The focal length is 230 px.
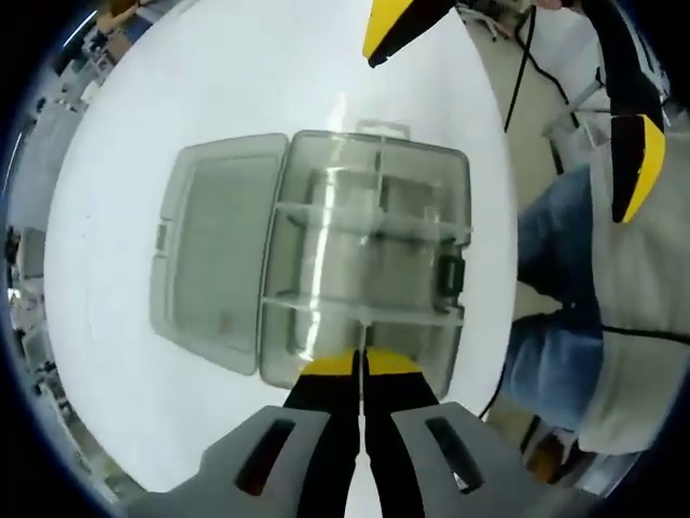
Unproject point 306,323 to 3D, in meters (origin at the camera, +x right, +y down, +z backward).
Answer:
(-0.037, 0.055, -0.165)

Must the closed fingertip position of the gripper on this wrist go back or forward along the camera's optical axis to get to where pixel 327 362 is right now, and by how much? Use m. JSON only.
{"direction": "back", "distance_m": 0.031}

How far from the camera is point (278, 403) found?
0.16 m

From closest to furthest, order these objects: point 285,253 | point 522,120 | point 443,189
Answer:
point 285,253, point 443,189, point 522,120

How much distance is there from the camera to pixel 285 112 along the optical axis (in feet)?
0.60

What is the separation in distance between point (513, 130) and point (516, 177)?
0.37 meters

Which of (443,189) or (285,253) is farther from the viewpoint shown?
(443,189)

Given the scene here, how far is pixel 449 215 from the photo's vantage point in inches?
6.66

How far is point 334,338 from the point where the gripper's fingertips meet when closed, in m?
0.04

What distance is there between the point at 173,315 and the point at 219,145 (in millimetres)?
150

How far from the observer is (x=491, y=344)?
16.5 centimetres

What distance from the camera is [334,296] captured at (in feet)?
0.55

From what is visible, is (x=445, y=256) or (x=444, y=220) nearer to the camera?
(x=445, y=256)

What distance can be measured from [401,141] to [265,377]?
0.17 m

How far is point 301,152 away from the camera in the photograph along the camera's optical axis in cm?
14.4

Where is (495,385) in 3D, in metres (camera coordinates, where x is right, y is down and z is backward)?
(0.134, 0.129, -0.160)

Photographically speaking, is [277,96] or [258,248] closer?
[258,248]

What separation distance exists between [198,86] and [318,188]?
0.810 feet

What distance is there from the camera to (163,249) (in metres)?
0.14

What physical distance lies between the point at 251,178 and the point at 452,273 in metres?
0.16

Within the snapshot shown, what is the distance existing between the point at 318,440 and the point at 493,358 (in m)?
0.19

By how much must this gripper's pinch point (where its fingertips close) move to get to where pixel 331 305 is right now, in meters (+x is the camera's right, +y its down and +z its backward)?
(-0.015, -0.009, -0.042)

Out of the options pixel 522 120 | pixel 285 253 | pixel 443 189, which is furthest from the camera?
pixel 522 120

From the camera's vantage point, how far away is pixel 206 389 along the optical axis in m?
0.16

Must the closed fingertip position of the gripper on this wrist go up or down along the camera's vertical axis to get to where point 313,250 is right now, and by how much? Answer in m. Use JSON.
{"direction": "up", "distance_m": 0.050}

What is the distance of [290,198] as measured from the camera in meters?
0.15

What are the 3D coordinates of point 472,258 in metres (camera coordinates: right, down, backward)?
(0.097, 0.007, -0.172)
